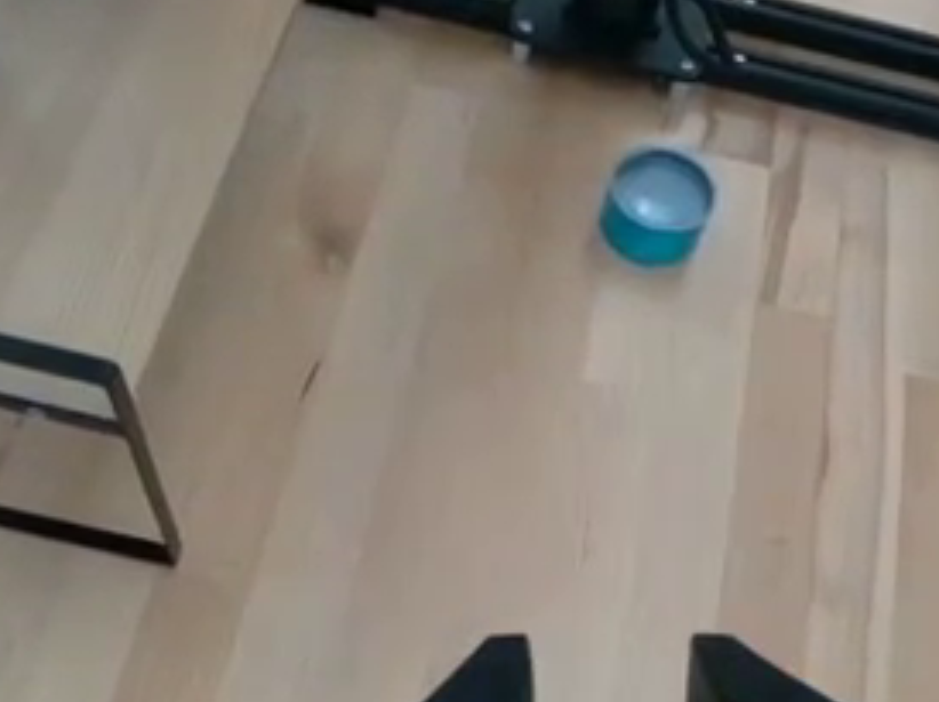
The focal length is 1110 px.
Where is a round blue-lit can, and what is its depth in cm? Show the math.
Pixel: (663, 193)
Opposite edges: (639, 260), (674, 153)
Span in pixels = √((674 - 639)² + (260 - 153)²) = 113 px
Real span ≈ 7.1 cm
Distance from the camera = focal length × real span / span in pixels = 1110 × 7.1 / 113 = 69.7 cm
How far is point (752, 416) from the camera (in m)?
0.64
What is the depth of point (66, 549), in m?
0.56
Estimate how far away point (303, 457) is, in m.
0.59
